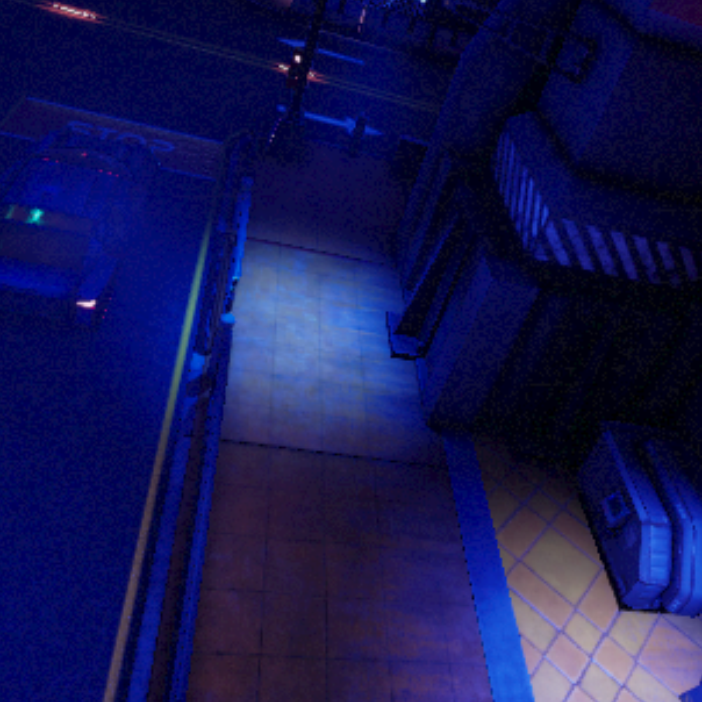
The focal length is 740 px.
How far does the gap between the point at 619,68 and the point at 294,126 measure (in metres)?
9.04

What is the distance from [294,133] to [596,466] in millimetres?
10062

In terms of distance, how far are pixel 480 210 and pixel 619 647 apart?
632 cm

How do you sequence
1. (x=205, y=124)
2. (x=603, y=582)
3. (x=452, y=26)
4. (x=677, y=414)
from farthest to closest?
1. (x=452, y=26)
2. (x=205, y=124)
3. (x=677, y=414)
4. (x=603, y=582)

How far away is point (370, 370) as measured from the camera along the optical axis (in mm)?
12056

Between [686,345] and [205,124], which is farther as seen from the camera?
[205,124]

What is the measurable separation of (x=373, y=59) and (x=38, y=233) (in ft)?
57.2

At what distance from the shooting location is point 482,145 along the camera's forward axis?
12.5m

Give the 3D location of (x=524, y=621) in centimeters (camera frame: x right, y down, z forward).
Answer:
(214, 321, 932)

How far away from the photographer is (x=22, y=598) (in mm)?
8333

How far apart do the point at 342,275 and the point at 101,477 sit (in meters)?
5.90

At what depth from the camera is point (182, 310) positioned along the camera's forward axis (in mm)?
12278

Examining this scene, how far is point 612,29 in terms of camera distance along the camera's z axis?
9141 mm

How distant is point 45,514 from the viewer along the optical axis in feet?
29.8

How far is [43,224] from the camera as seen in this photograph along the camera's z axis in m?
10.3

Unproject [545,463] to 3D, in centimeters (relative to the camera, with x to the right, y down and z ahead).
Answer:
(302, 167, 1147)

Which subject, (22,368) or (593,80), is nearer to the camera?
(593,80)

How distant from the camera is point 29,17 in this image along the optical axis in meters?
19.3

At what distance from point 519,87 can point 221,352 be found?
6617mm

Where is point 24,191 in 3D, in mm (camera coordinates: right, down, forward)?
(-4424, -2250, 10502)

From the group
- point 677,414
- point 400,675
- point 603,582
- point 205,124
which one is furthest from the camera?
point 205,124

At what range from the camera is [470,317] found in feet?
33.7

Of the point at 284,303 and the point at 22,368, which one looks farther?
the point at 284,303
